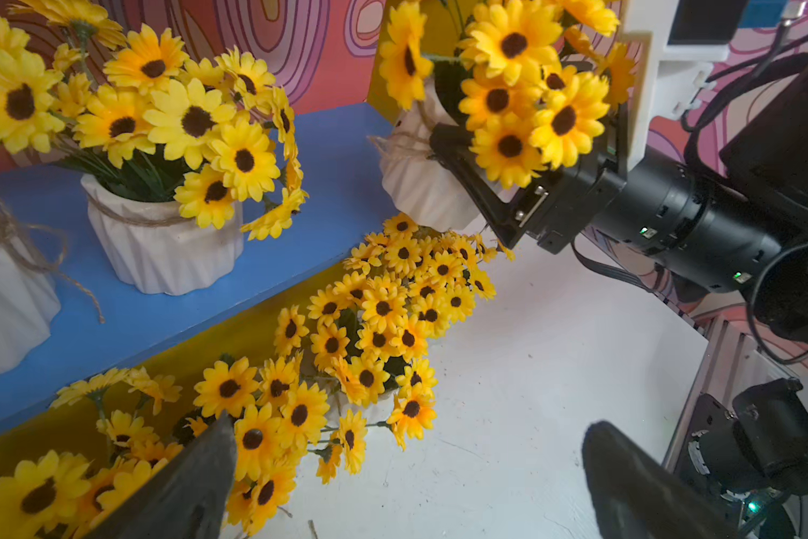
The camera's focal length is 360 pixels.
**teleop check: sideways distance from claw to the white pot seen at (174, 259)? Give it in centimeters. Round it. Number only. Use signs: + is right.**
-15

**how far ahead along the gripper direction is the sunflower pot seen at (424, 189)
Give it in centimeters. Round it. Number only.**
18

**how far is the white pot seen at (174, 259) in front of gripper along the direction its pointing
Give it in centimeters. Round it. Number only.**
14

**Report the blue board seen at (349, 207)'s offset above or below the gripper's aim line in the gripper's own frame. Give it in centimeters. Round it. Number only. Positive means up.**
-5

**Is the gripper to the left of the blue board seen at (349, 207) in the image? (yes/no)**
No

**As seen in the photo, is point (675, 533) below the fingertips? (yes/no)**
Yes

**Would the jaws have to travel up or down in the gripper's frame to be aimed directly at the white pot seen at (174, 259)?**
down

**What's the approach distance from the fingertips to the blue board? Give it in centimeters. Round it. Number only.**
28

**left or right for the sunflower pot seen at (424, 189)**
right

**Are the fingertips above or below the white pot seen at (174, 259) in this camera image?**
Below

